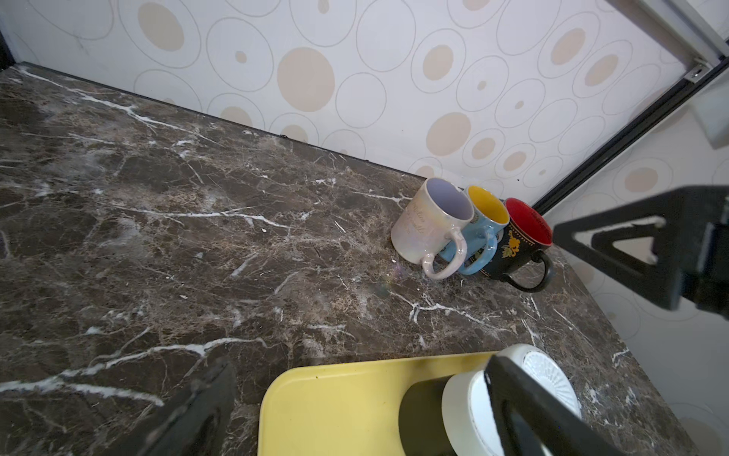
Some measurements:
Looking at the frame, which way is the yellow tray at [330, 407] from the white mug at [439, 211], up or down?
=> down
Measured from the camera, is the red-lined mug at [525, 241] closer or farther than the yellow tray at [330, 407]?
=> farther
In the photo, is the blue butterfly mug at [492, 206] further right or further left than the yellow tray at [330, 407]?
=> right
